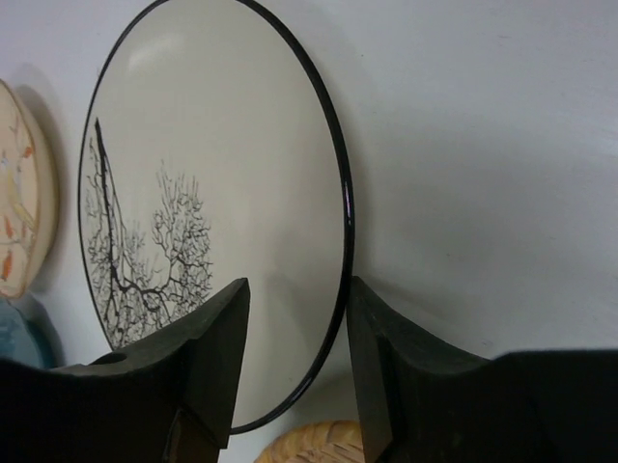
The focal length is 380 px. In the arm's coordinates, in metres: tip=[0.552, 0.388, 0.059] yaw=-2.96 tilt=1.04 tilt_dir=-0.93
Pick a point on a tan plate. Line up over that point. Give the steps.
Tan plate: at (31, 153)
Going straight down, the gripper lands at: (321, 279)
Error right in the picture ≈ -0.308 m
Error up in the picture ≈ 0.096 m
Picture right, in the arm's axes = (cos(yaw), sin(yaw)) = (cos(-2.96), sin(-2.96)) = (-0.984, -0.181)
Picture up, in the arm's axes = (-sin(yaw), cos(yaw)) = (0.181, -0.984)
Move = error right * picture right + error up * picture up = -0.308 * (-0.984, -0.181) + 0.096 * (0.181, -0.984) = (0.320, -0.039) m
Goal = tip + move = (0.552, 0.388) + (0.320, -0.039) = (0.872, 0.349) m
Length of the move = sqrt(0.320^2 + (-0.039)^2) = 0.322 m
Lined up before moving (within 0.02 m)? 0.322 >= 0.02, so no
